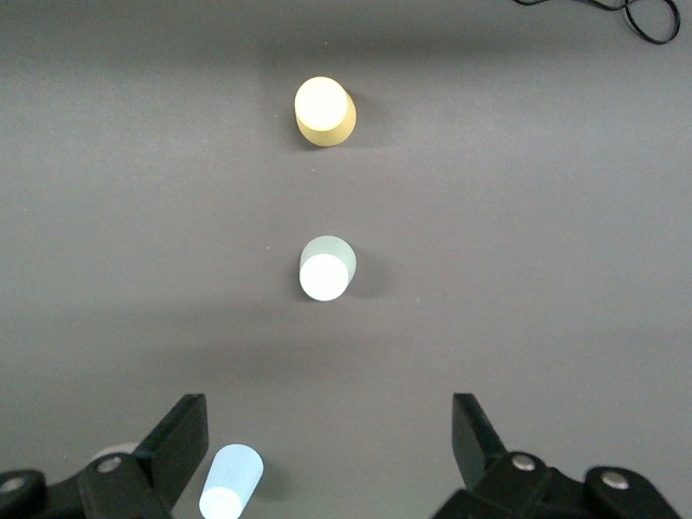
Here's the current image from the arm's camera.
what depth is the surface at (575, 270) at 56.7cm.
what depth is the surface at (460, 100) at 52.8cm.
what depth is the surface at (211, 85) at 52.9cm.
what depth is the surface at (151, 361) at 60.1cm.
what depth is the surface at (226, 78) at 52.7cm.
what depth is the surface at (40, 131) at 54.3cm.
